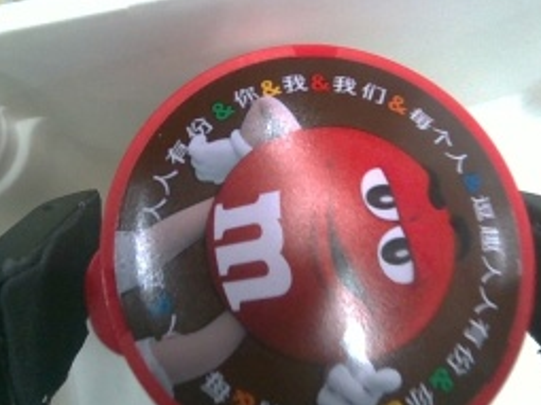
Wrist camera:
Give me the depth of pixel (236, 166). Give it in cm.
6.7 cm
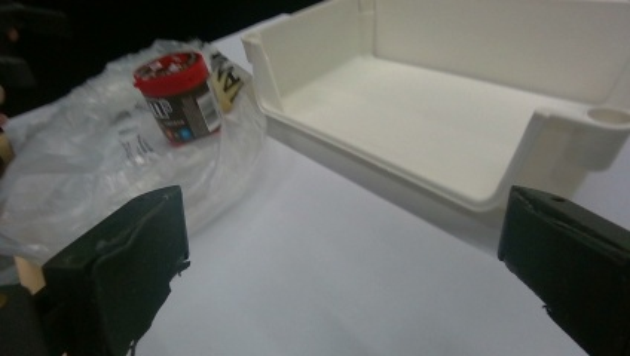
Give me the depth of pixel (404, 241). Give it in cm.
20.7 cm
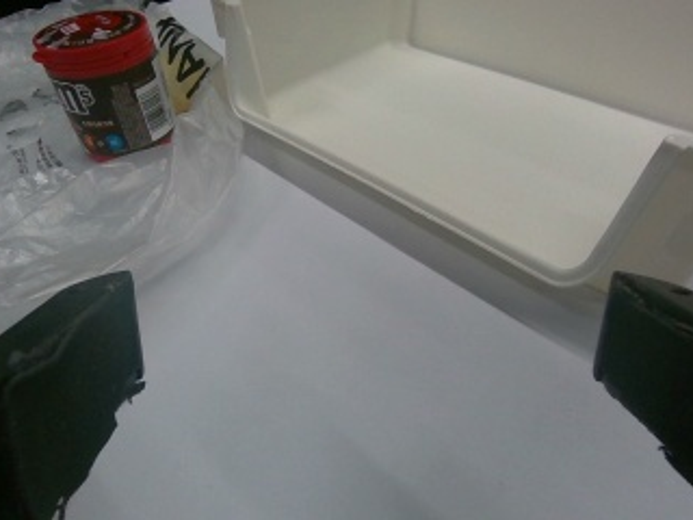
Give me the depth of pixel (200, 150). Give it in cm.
22.4 cm
